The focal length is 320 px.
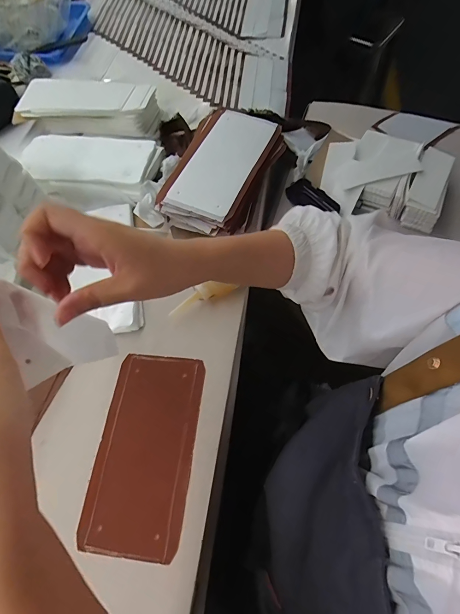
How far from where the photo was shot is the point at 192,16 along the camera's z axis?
0.913 meters

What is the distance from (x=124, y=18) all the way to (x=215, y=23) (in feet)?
0.820

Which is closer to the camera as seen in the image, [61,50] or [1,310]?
[1,310]

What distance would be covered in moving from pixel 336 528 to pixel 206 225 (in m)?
0.449

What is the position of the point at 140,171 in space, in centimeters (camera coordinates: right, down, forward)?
(-16.1, -24.3, 59.4)

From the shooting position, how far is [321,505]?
28.1cm

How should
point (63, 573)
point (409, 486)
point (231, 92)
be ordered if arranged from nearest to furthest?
1. point (63, 573)
2. point (409, 486)
3. point (231, 92)

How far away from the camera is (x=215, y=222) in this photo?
540mm

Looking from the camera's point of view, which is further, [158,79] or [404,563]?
[158,79]

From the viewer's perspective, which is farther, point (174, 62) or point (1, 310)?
point (174, 62)

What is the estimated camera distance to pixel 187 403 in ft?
1.578

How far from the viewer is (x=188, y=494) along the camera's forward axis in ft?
1.377

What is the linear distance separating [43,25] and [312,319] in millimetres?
957

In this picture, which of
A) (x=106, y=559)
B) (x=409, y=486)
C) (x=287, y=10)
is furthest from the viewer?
(x=287, y=10)

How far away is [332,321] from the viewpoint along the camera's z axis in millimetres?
414

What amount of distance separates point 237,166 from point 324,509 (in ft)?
1.715

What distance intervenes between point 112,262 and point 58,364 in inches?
3.53

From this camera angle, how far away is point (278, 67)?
77.5cm

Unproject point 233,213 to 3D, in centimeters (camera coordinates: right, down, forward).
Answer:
(0.7, -15.5, 54.0)

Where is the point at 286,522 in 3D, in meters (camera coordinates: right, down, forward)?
(0.058, 0.222, 0.328)

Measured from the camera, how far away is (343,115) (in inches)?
35.57

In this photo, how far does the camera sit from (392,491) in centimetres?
23.8

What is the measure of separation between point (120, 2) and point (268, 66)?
519 millimetres
